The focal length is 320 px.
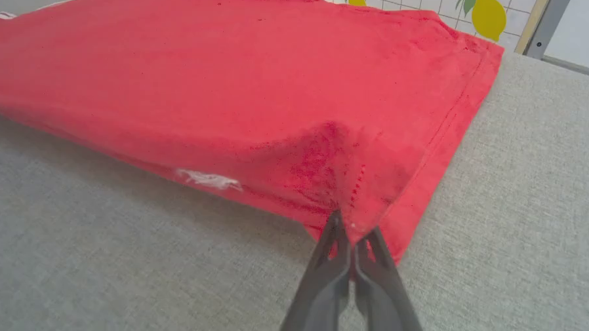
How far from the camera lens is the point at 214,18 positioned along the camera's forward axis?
326mm

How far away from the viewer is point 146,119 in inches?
8.66

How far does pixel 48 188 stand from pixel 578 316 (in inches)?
11.50

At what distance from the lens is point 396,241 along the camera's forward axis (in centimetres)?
15.3

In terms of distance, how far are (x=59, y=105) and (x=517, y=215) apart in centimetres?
29.2

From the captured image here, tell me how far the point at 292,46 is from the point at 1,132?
219 mm

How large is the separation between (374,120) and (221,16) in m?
0.202

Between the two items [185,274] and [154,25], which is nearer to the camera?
[185,274]

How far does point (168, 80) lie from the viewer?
25.2cm

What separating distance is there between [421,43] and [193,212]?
230 millimetres

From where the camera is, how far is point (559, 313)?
12.9cm

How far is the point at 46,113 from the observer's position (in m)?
0.222

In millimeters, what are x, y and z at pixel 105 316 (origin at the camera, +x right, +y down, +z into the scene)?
(-87, 70, 155)

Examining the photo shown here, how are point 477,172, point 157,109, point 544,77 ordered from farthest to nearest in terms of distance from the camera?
point 544,77
point 157,109
point 477,172

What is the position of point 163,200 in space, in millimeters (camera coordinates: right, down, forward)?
(-73, 20, 192)

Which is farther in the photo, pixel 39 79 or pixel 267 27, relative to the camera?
pixel 267 27

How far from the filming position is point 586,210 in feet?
0.535

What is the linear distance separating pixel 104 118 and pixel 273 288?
0.150m

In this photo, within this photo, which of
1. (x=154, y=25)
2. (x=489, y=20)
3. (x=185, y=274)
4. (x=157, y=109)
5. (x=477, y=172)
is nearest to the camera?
(x=185, y=274)

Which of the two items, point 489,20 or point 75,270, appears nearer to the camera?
point 75,270

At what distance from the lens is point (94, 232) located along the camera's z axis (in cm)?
18.4

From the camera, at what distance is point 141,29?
31.3cm

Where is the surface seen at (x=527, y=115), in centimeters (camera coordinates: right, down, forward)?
(17.3, -3.9, 22.3)
